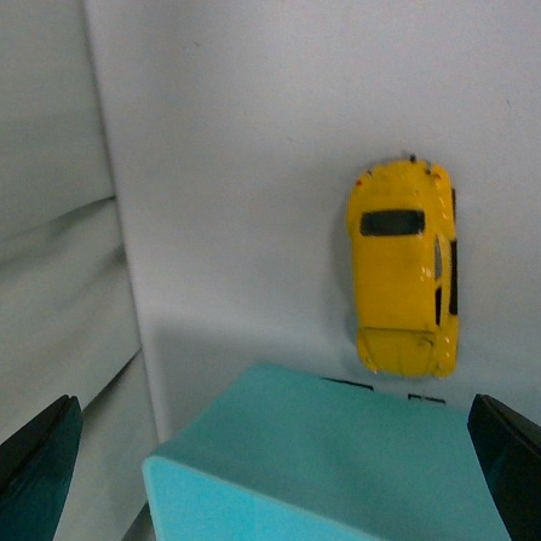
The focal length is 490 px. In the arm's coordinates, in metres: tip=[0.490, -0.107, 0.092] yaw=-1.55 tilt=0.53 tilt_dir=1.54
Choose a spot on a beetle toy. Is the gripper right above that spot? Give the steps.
Beetle toy: at (403, 269)
Going straight down, the gripper lands at: (399, 225)
Gap right in the picture: about 0.007 m
Gap up in the picture: about -0.017 m
Picture right, in the arm's axes = (cos(yaw), sin(yaw)) = (cos(-1.55), sin(-1.55)) = (0.021, -1.000)
Picture up, in the arm's axes = (-sin(yaw), cos(yaw)) = (1.000, 0.021)
Move = gap right * picture right + gap up * picture up = 0.007 * (0.021, -1.000) + (-0.017) * (1.000, 0.021) = (-0.017, -0.007) m
New position = tip + move = (0.490, -0.107) + (-0.017, -0.007) = (0.473, -0.114) m
Length of the move = sqrt((-0.017)^2 + (-0.007)^2) = 0.018 m
Lined up (within 0.02 m)? 0.018 < 0.02, so yes
